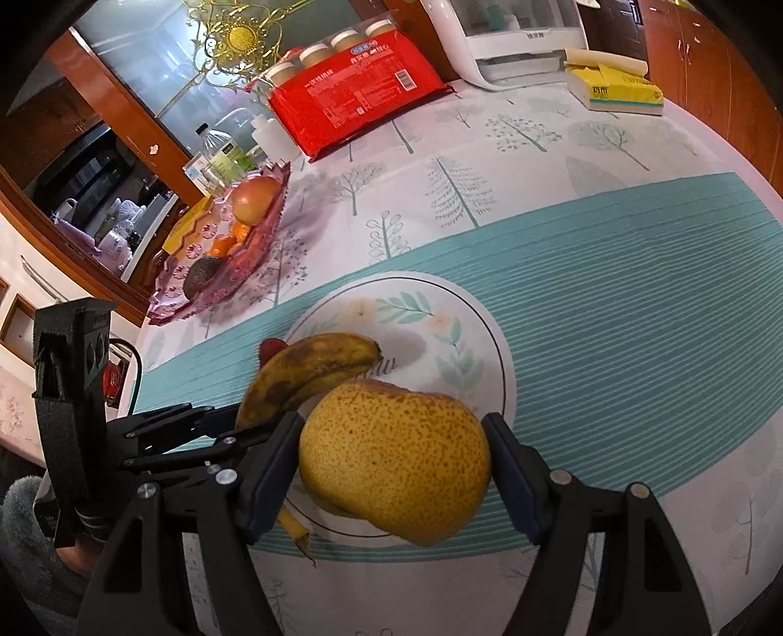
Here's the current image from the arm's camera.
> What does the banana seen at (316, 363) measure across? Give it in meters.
approximately 0.032 m
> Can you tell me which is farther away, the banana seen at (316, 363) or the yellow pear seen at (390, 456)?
the banana
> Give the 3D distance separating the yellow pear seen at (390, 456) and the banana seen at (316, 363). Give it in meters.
approximately 0.090 m
